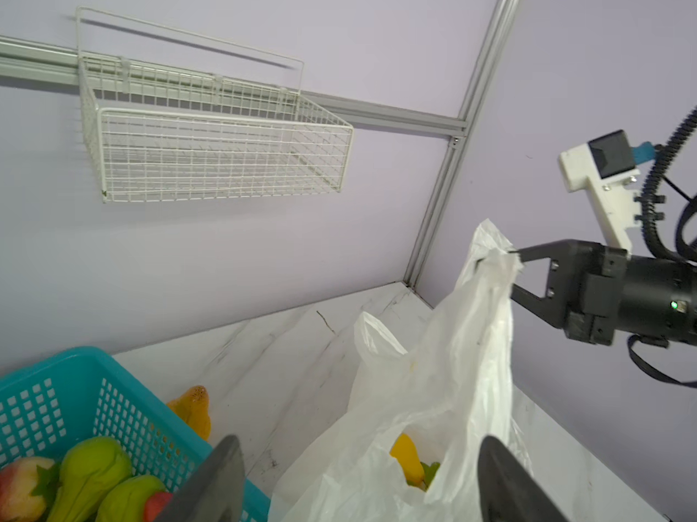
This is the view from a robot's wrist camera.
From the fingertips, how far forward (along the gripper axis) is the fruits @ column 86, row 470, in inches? Roughly 7 inches
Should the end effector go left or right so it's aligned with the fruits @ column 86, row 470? Left
